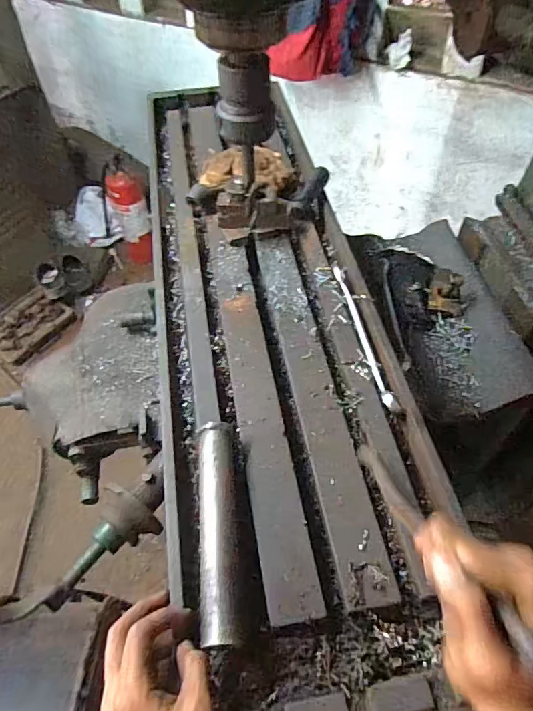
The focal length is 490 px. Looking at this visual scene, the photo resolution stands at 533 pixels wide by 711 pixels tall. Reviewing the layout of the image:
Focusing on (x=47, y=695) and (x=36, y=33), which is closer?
(x=47, y=695)

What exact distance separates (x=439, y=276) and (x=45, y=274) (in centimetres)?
171.7

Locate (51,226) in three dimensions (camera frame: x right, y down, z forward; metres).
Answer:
(-0.943, -0.566, 2.135)

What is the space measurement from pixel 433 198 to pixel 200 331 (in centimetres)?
141.4

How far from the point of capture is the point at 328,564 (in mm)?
437

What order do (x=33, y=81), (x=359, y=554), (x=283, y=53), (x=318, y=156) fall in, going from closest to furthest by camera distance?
(x=359, y=554)
(x=283, y=53)
(x=318, y=156)
(x=33, y=81)

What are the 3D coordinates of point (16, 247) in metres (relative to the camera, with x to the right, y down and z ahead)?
(-0.989, -0.426, 1.928)

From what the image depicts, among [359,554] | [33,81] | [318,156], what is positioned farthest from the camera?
[33,81]

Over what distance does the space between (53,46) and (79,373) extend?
197.5 centimetres

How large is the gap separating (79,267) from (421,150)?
143.2 cm

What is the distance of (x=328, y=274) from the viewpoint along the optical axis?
63.4cm

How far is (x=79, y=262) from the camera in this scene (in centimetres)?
208.9

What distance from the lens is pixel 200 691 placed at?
337 mm

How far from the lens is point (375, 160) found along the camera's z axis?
1724mm

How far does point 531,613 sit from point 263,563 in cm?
21.8

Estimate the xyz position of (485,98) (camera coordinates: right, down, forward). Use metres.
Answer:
(0.638, -0.749, 1.423)

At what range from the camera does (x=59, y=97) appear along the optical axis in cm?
220.2

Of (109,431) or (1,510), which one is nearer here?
(109,431)

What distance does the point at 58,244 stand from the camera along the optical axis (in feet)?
6.816

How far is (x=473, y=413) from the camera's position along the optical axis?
0.701 meters

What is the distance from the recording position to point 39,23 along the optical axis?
201.6 cm

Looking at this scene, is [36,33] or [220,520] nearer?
[220,520]

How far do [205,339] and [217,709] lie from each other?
0.355m
